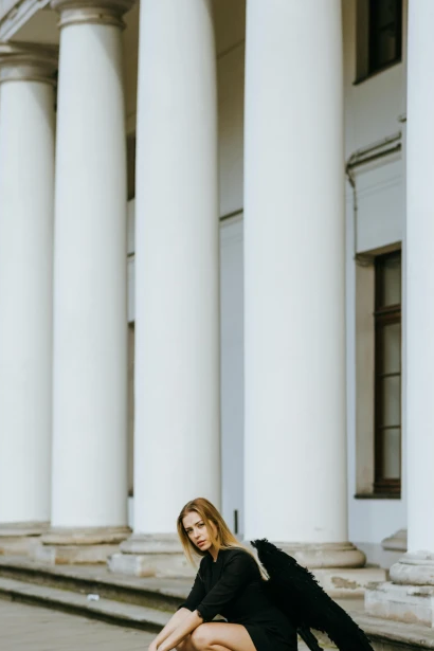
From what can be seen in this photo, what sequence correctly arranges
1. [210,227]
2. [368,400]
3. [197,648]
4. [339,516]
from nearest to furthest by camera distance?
[197,648], [339,516], [210,227], [368,400]

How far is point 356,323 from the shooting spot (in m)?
21.7

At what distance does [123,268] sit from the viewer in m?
21.2

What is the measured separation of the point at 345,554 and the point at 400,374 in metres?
6.54

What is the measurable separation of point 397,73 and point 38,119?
20.4 feet

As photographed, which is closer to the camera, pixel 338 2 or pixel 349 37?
pixel 338 2

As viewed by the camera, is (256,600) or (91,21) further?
(91,21)

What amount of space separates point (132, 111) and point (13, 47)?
21.6 feet

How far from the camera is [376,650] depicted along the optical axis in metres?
11.8

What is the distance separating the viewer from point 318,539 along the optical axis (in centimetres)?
1481

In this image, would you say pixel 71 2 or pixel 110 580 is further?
pixel 71 2

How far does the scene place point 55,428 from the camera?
20.7 meters

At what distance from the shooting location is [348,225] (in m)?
22.0

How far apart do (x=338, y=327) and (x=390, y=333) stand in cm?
668

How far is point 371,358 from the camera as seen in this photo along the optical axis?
21676 millimetres

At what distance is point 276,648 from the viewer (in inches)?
380

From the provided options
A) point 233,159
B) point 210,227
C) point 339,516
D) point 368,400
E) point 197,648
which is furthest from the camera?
point 233,159

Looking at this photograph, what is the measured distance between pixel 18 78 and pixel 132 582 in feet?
32.9

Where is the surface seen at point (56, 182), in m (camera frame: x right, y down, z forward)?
(-2.27, -2.03, 21.02)

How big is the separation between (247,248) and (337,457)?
2.33 metres

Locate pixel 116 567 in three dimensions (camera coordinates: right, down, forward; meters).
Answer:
(-1.23, 2.99, 18.20)

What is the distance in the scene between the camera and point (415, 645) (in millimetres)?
11228

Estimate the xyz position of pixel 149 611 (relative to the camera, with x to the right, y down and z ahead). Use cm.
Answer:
(-73, 309, 1596)
